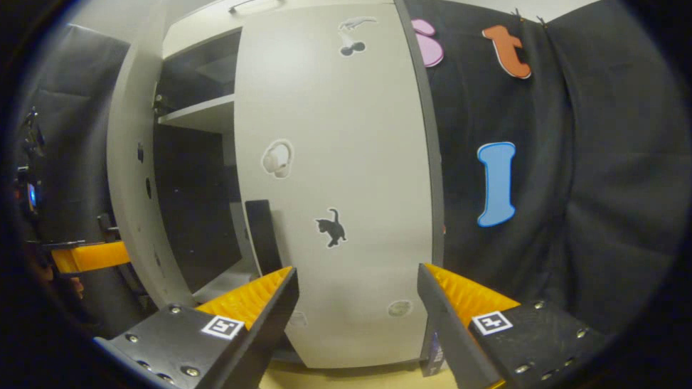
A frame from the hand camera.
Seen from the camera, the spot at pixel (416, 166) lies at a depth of 0.285 m.
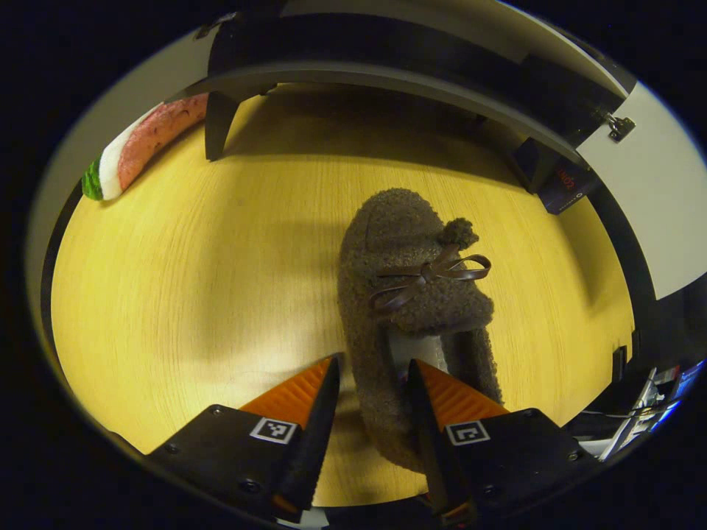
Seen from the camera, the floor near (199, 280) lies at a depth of 0.170 m.
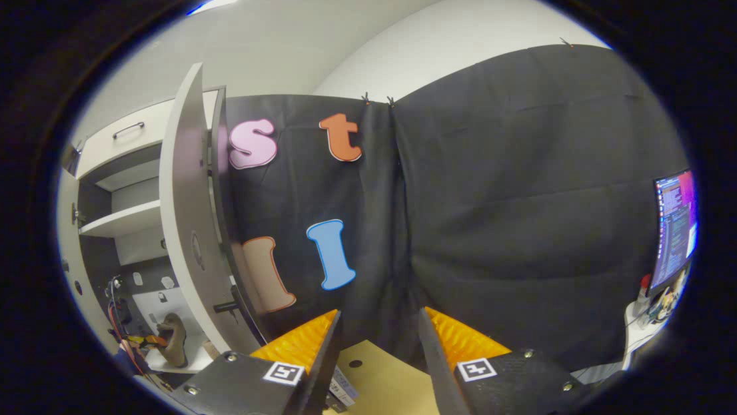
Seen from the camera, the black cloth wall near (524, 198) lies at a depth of 0.551 m.
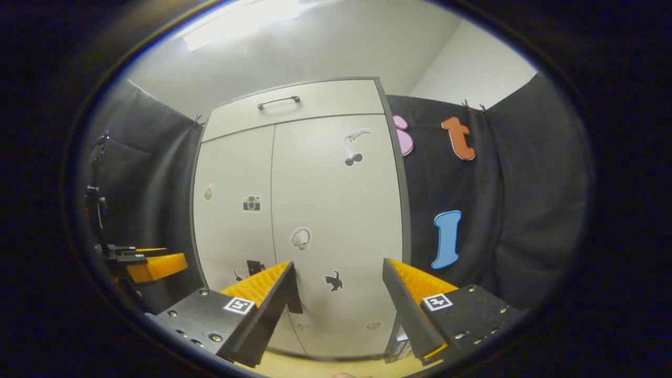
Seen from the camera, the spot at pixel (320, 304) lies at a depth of 0.288 m.
